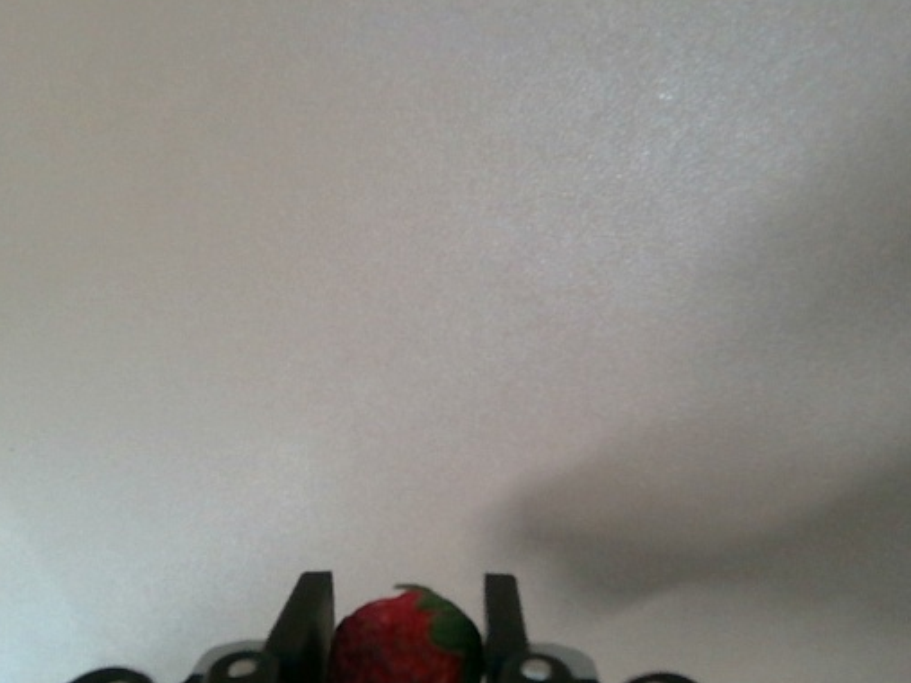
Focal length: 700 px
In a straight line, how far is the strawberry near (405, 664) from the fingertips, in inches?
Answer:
About 1.2 in.
